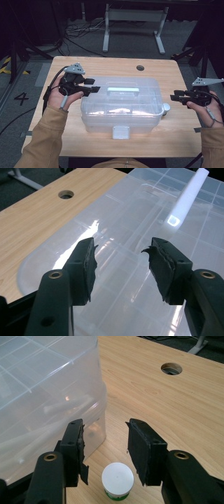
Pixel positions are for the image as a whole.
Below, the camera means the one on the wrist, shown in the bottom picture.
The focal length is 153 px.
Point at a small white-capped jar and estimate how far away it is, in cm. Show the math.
Pixel: (118, 478)
Endpoints: (101, 481), (134, 481)
Size in the image = 134 − 101 = 33 px
True size ≈ 4.0 cm
Distance = focal length × true size / size in the image = 153 × 4.0 / 33 = 18.5 cm
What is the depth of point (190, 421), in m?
0.28
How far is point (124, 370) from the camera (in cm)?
39.0
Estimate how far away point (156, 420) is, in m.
0.29
